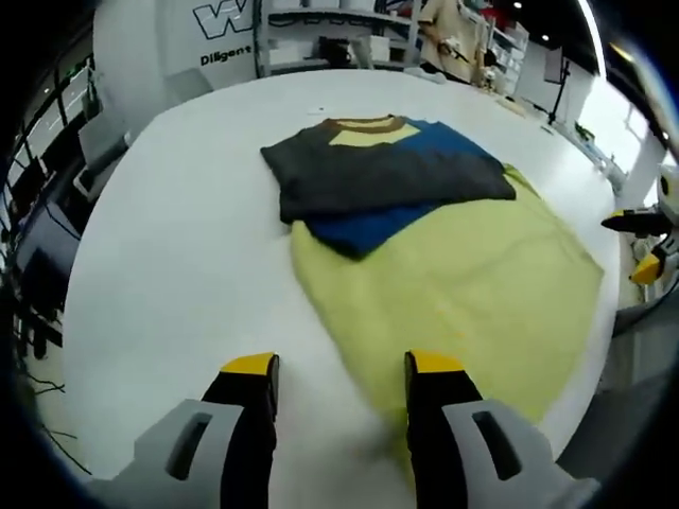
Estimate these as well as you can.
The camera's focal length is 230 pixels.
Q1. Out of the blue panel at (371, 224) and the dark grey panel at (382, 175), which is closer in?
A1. The blue panel is nearer the lens.

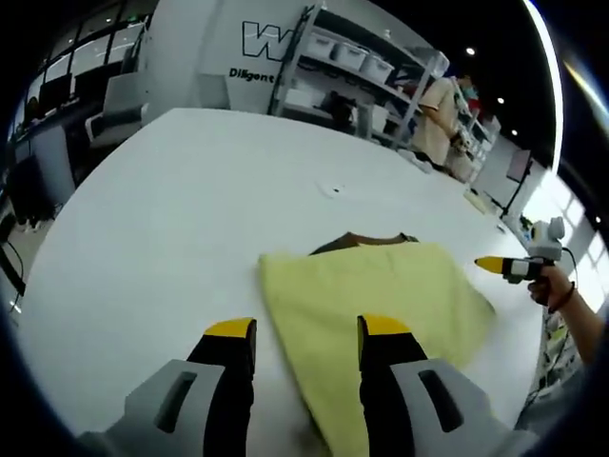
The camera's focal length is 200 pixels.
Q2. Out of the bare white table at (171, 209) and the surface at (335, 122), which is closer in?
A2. The bare white table at (171, 209) is nearer the lens.

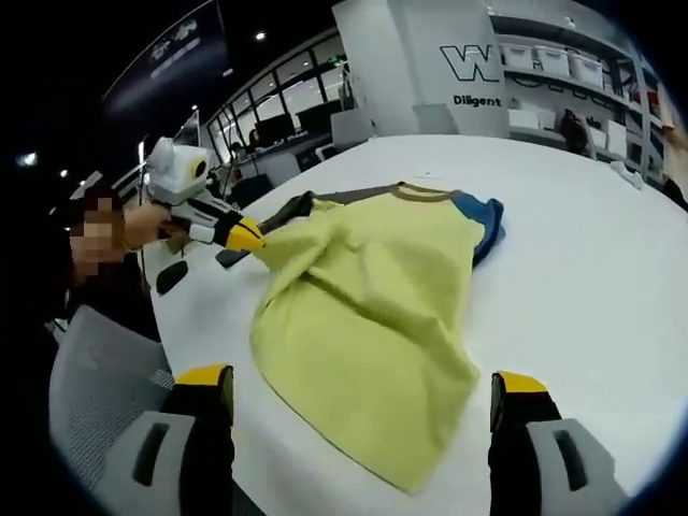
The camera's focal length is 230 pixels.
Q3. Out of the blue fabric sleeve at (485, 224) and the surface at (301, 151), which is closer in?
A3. The blue fabric sleeve at (485, 224) is nearer the lens.

